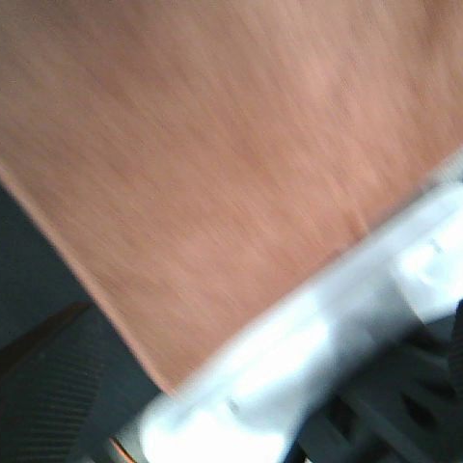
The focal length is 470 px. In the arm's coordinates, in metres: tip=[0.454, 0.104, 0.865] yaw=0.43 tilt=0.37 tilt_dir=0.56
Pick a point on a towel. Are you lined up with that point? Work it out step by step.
Towel: at (231, 145)
Where the gripper would land: (178, 196)
Error right in the image ≈ 0.027 m
Error up in the image ≈ 0.024 m
Image right, in the arm's axes = (cos(yaw), sin(yaw)) = (cos(0.43), sin(0.43)) = (0.909, 0.417)
Image up, in the arm's axes = (-sin(yaw), cos(yaw)) = (-0.417, 0.909)
Move = error right * image right + error up * image up = 0.027 * (0.909, 0.417) + 0.024 * (-0.417, 0.909) = (0.015, 0.033) m
Target = tip + move = (0.454, 0.104) + (0.015, 0.033) = (0.469, 0.137) m
Length of the move = sqrt(0.015^2 + 0.033^2) = 0.036 m
Lined up (within 0.02 m)? 0.036 >= 0.02, so no
